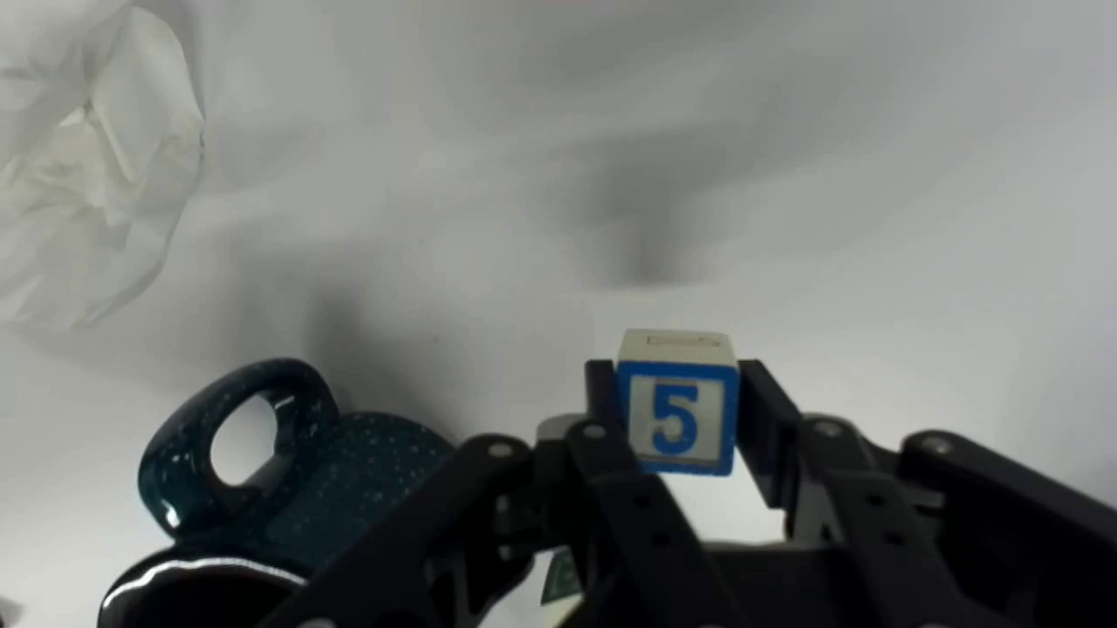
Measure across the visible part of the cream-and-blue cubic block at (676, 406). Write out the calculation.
True size ≈ 3.9 cm
Edge pixels: (673, 472), (680, 331)
Apparent size = √((680 − 673)² + (472 − 331)²) = 141 px
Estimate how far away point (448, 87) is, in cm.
21.3
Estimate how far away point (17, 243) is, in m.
0.25
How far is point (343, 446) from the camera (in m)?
0.23
